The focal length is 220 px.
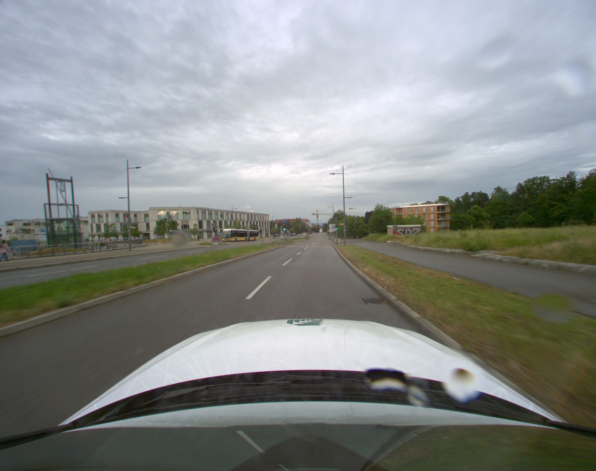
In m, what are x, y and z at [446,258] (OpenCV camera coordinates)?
(6.87, 1.15, 10.58)

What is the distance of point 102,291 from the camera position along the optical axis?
5.58 meters

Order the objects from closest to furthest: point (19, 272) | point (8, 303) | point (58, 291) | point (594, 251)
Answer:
1. point (8, 303)
2. point (58, 291)
3. point (594, 251)
4. point (19, 272)

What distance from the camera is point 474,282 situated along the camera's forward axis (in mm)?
5760

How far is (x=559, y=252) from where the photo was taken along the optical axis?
7680mm

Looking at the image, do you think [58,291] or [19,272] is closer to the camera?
[58,291]

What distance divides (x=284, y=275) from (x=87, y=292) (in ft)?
17.6

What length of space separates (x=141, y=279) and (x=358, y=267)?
307 inches

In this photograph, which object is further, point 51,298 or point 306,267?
point 306,267

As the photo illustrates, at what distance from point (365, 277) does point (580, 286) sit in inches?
188

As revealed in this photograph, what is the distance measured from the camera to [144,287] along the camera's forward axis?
642 centimetres

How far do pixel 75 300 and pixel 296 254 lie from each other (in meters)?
13.0

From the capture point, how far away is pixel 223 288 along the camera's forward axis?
6402mm

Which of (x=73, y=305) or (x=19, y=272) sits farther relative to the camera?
(x=19, y=272)

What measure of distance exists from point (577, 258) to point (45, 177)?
5500cm

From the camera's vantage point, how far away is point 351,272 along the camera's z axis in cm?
900

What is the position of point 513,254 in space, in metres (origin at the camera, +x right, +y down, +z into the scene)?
(8.72, 0.85, 9.22)

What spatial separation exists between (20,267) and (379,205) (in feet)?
160

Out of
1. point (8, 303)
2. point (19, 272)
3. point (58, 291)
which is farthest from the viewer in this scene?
point (19, 272)

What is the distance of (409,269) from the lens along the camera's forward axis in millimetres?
8154

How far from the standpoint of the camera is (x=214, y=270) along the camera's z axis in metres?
9.66

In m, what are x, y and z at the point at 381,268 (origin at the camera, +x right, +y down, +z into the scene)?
(3.14, 1.35, 8.83)

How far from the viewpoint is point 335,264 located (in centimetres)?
1100
